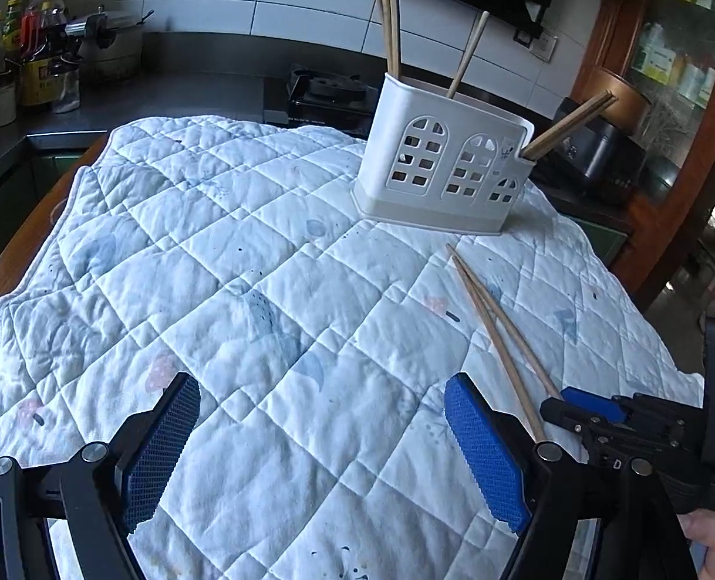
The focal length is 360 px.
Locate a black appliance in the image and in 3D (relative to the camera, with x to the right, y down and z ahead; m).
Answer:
(600,154), at (0.695, -0.369, 0.797)

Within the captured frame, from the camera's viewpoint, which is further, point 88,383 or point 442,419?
point 442,419

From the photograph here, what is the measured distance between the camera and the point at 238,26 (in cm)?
76.6

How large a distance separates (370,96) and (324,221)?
54.6 cm

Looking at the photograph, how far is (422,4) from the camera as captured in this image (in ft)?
2.68

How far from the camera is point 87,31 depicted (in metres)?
0.43

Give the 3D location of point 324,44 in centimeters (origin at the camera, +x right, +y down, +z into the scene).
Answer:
(-7.9, -70.5, 86.5)

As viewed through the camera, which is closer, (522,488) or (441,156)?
(522,488)

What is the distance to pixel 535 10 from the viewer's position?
2.623 ft

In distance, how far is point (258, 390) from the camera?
19.7 centimetres

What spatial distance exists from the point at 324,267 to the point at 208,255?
9.3cm

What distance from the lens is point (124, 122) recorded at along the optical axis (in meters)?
0.47

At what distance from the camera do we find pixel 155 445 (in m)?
0.07

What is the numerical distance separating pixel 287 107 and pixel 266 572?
2.417ft

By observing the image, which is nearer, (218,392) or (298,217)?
(218,392)

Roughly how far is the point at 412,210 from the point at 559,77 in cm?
121.7

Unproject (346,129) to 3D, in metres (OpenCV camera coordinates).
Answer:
(-0.016, -0.302, 0.635)

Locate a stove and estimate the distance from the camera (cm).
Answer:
(324,90), 70.2 cm

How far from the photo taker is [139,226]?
0.883ft
